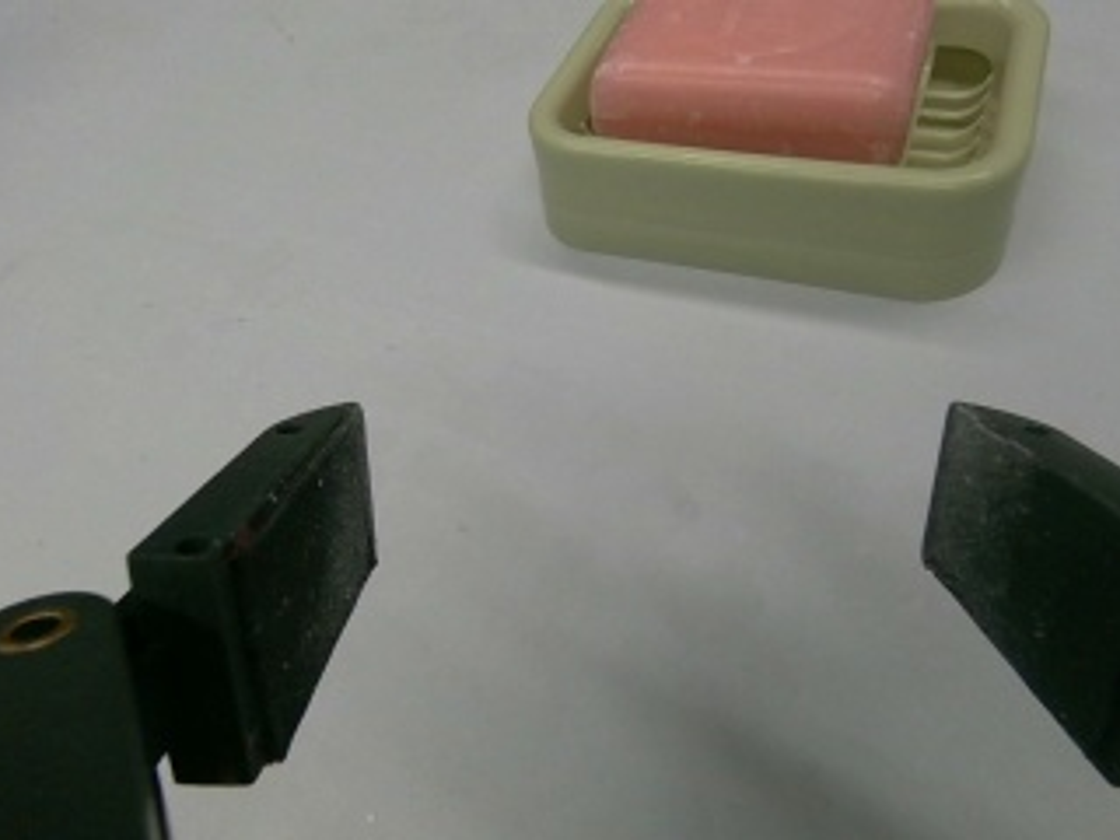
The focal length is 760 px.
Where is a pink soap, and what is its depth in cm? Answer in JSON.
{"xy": [775, 78], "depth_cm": 17.4}
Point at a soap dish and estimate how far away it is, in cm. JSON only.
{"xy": [869, 229], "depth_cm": 17.4}
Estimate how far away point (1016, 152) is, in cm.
16.2
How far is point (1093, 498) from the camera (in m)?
0.073
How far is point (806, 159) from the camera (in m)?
0.172
